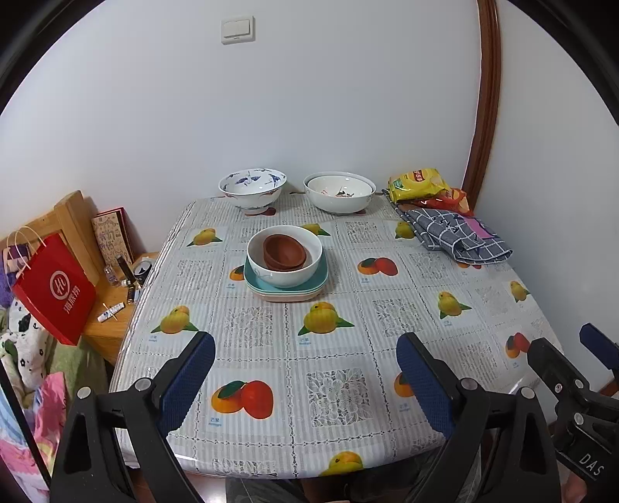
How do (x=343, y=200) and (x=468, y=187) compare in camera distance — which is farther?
(x=468, y=187)

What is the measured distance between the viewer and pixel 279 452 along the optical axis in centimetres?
21.9

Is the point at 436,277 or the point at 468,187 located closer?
the point at 436,277

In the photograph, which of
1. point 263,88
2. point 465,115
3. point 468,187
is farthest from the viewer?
point 468,187

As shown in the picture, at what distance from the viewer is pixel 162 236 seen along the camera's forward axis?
2.469 feet

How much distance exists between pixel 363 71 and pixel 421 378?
72.8 centimetres

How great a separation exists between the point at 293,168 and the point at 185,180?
33.9 centimetres

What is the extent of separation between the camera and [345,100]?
54.1 cm

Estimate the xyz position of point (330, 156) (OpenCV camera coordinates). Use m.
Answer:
(0.073, -0.336, 0.653)

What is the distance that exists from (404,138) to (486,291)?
0.516 meters

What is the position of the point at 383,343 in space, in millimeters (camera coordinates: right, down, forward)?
(116, 111, 332)

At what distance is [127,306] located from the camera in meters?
0.567

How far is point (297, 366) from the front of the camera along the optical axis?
0.306 m

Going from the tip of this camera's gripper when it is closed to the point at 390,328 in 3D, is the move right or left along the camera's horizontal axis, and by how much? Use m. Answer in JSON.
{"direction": "right", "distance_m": 0.134}

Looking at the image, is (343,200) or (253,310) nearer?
(253,310)

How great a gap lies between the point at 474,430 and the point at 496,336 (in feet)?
1.371

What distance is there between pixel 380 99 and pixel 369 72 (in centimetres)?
9.3

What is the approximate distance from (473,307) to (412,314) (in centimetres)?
14.6

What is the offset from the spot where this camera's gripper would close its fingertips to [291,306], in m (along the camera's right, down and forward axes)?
(-0.023, 0.026, 0.255)

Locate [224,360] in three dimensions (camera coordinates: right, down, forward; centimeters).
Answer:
(-11.5, 12.9, 30.7)

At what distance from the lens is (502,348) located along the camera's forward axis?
303 mm

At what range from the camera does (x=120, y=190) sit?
60.6 cm

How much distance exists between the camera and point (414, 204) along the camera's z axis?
25.59 inches

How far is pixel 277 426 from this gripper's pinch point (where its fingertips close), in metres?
0.196

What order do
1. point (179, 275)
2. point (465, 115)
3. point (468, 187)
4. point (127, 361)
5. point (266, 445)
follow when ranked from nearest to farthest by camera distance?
point (266, 445)
point (127, 361)
point (179, 275)
point (465, 115)
point (468, 187)

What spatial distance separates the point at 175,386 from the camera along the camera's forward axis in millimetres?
70

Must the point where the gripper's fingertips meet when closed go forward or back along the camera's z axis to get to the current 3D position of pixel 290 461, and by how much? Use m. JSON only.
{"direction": "forward", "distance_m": 0.080}
